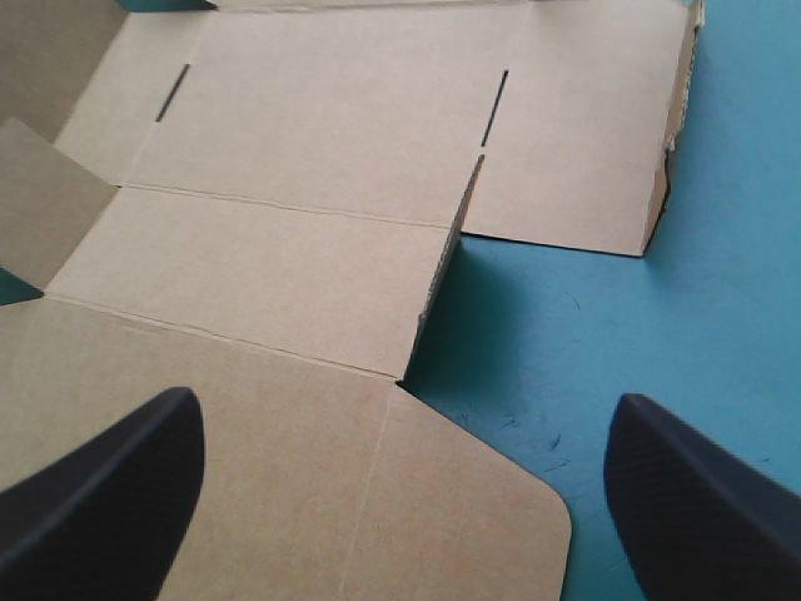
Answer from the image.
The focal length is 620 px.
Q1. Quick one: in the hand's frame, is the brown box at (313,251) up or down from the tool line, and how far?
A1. down by 54 millimeters

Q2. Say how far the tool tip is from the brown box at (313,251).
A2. 281 millimeters

